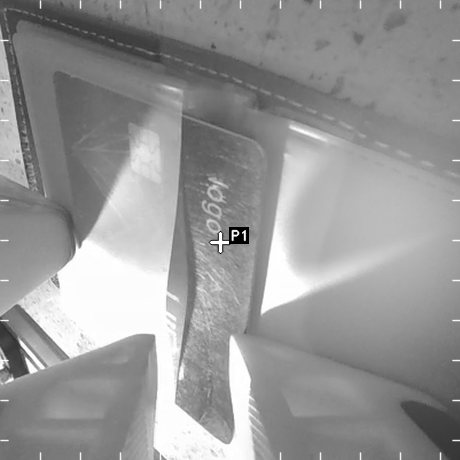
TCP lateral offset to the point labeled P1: 0.5 cm right
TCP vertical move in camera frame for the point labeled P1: up
